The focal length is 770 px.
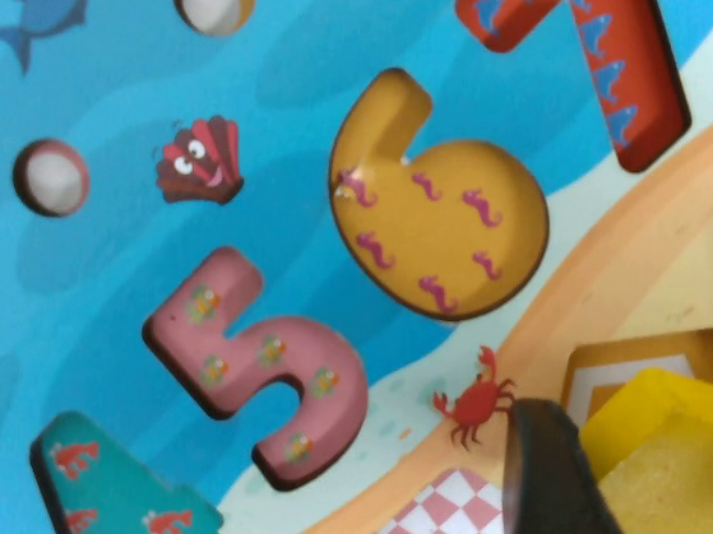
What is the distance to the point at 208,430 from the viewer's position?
4.97 inches

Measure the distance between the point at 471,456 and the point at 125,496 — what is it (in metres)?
0.057

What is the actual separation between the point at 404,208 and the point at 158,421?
0.052 metres

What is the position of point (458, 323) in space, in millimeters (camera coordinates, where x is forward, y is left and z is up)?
(120, -16, -9)

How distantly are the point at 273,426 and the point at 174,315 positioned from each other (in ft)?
0.078

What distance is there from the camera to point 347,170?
0.118 metres

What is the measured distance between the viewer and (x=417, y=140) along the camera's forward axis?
4.58 inches

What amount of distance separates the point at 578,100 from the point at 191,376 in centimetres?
7.3

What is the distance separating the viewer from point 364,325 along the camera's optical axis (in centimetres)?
12.1

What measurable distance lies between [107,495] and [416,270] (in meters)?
0.063

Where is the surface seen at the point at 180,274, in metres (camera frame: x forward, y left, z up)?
(0.122, 0.027, -0.001)

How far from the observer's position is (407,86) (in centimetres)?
11.4

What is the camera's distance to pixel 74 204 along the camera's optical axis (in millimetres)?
121

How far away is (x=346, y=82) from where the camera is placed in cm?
11.5

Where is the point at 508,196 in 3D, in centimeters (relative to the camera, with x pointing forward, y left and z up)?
(11.7, -2.3, 1.1)

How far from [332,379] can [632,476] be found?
47 millimetres

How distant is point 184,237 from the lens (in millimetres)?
121

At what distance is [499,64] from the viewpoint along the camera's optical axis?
113 millimetres
